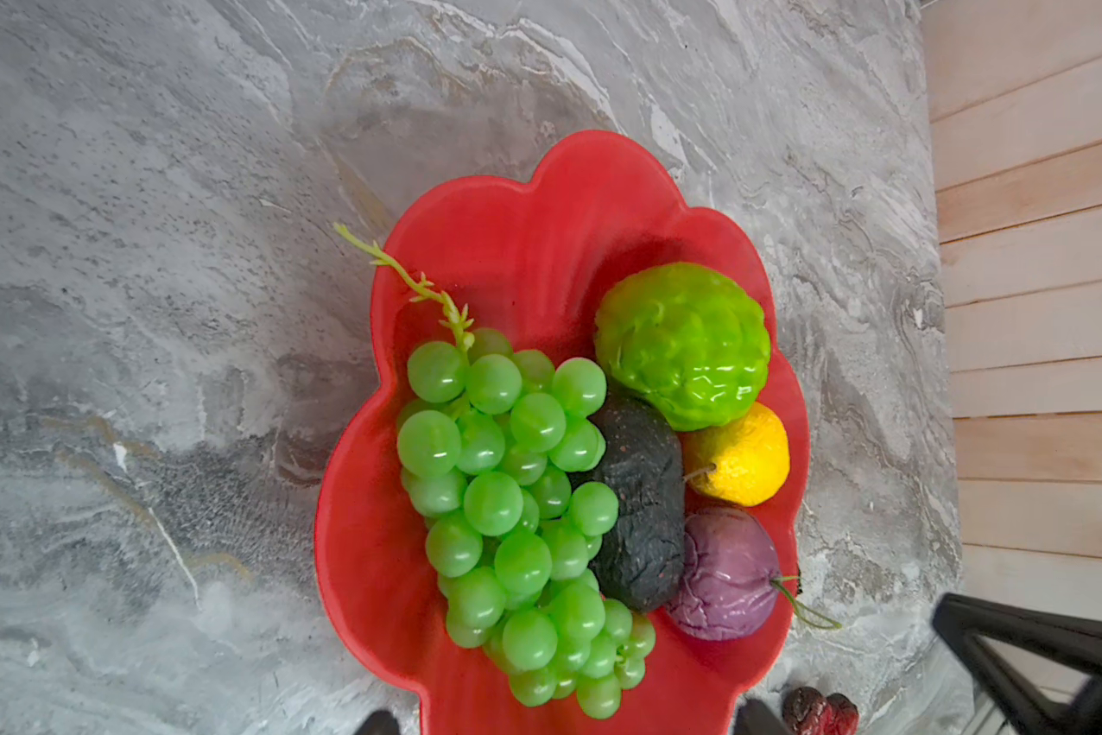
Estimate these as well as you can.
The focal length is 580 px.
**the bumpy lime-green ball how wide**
7.5 centimetres

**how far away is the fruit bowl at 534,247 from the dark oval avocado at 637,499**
10.3 centimetres

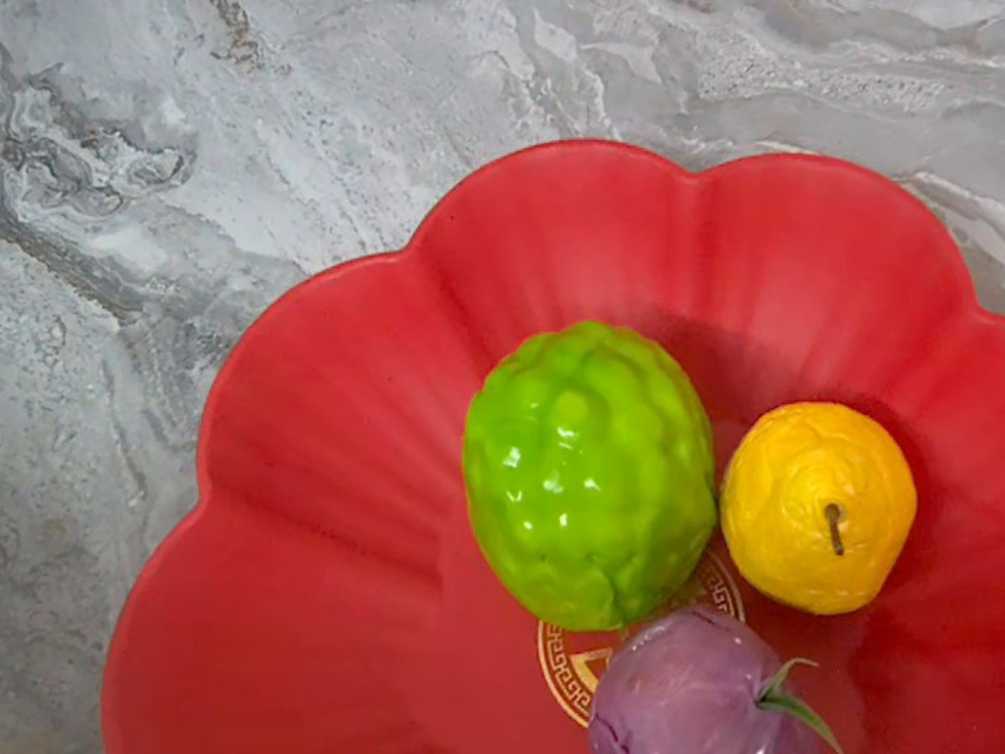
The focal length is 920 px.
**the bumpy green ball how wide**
6.1 centimetres

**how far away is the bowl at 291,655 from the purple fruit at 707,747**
12.2 centimetres

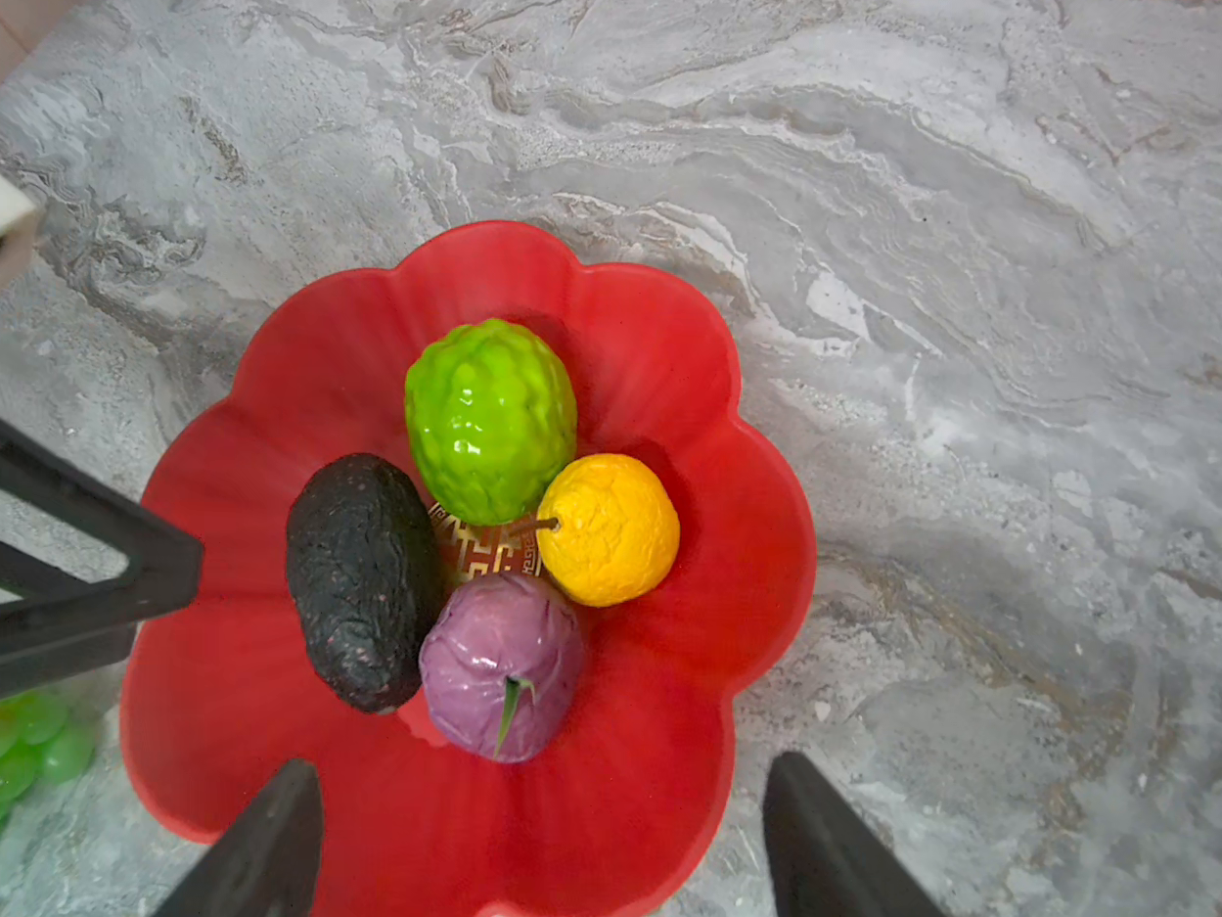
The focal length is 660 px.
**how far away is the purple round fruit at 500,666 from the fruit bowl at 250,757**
9.9 centimetres

